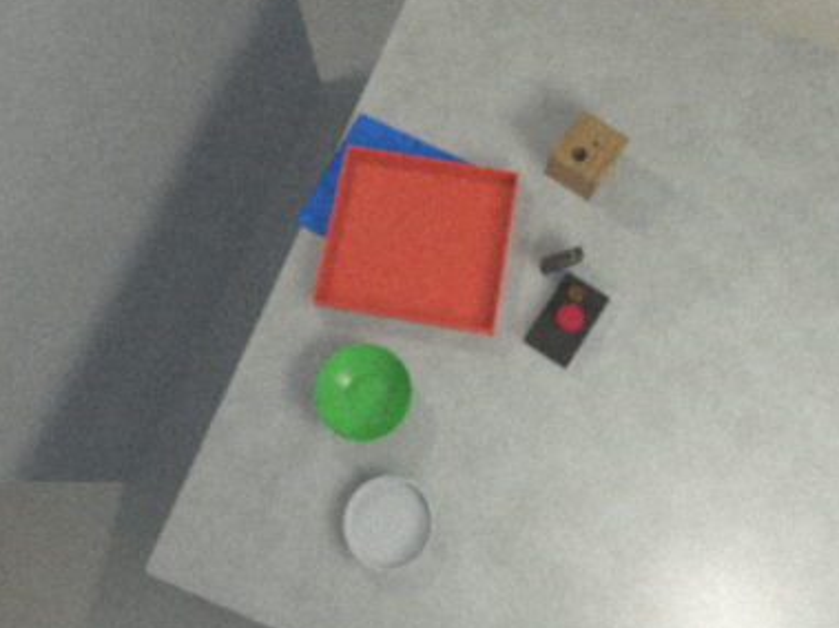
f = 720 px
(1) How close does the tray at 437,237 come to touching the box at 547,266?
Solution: 49 millimetres
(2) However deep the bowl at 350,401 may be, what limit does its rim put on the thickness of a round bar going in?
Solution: 127 millimetres
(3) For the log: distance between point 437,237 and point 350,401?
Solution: 264 millimetres
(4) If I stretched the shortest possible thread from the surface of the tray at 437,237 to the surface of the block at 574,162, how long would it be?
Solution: 41 millimetres
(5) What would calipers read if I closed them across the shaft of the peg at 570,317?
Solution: 35 millimetres
